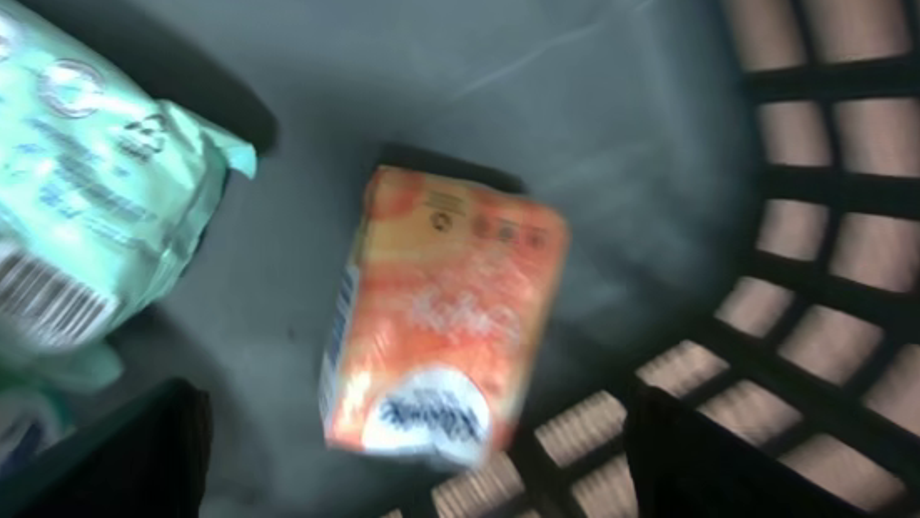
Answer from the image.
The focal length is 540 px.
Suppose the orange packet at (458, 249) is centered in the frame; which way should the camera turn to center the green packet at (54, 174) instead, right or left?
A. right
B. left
B.
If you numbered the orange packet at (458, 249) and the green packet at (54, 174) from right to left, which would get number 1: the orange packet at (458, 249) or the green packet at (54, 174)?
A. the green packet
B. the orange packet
B.
